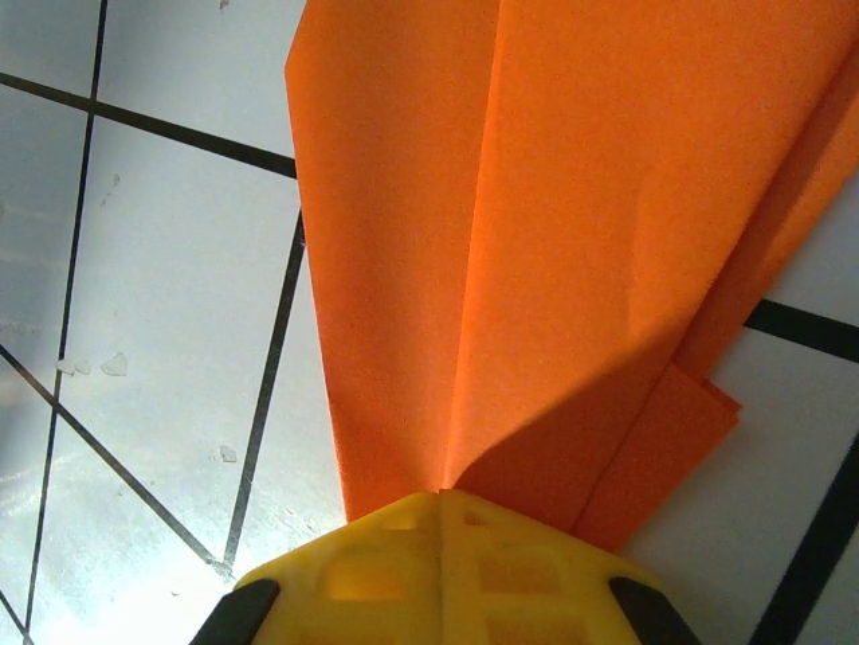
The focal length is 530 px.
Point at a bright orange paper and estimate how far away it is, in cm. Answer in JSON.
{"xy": [559, 195], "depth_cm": 7.5}
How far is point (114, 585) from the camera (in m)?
0.164
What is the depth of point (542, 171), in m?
0.076
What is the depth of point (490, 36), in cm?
7.9
